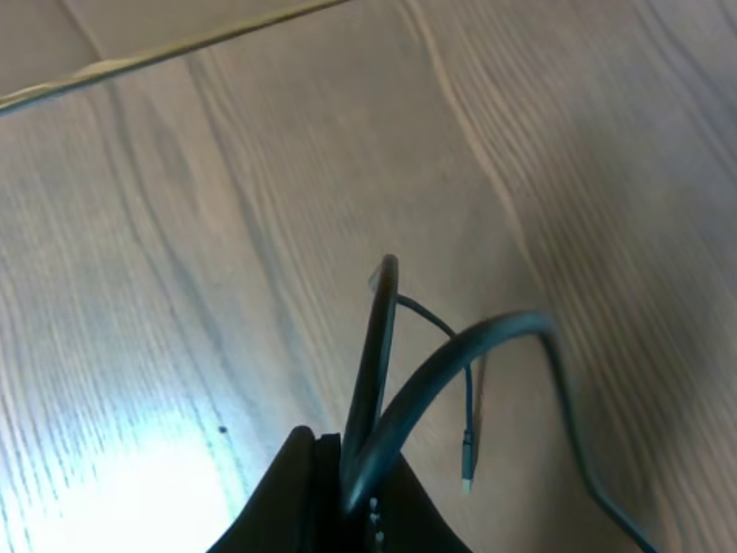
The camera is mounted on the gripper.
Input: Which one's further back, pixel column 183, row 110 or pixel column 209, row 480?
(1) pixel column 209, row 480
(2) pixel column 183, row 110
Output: 2
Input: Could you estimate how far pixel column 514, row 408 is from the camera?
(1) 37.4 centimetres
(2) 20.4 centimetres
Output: 1
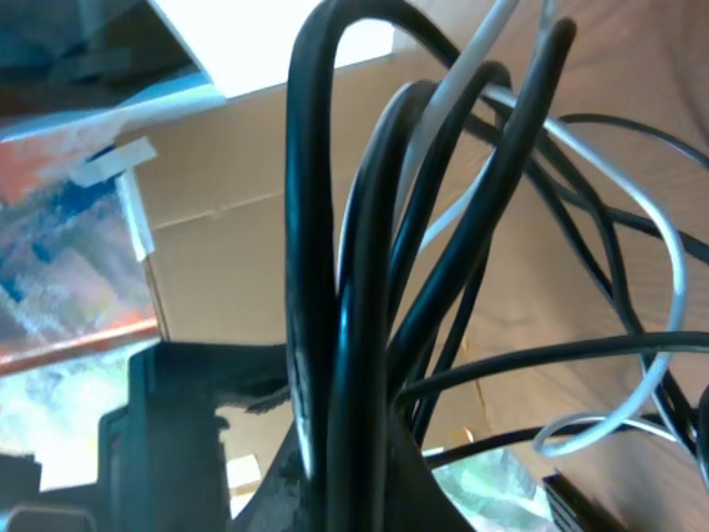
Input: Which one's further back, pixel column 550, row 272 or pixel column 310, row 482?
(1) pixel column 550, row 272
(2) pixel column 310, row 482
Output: 1
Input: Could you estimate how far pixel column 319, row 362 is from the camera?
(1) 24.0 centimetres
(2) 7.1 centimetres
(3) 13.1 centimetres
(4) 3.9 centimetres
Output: 2
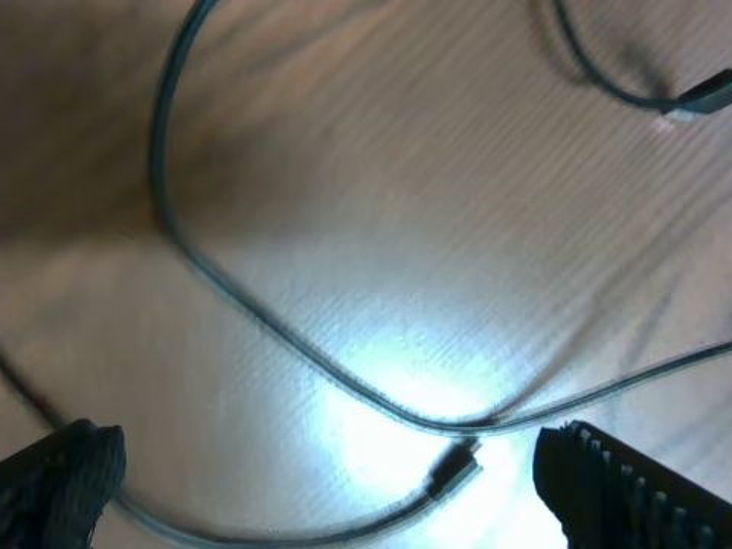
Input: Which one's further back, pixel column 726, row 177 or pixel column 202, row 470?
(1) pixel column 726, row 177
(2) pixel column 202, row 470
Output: 1
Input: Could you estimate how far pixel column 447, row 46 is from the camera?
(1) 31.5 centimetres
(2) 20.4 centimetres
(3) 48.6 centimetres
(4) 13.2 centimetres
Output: 2
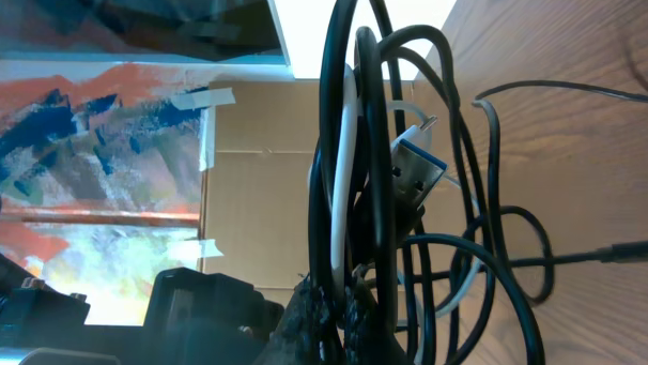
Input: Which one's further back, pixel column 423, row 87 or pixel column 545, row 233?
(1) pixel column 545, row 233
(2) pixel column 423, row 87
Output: 2
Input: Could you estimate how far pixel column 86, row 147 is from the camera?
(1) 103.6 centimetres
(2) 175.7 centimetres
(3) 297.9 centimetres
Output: 1
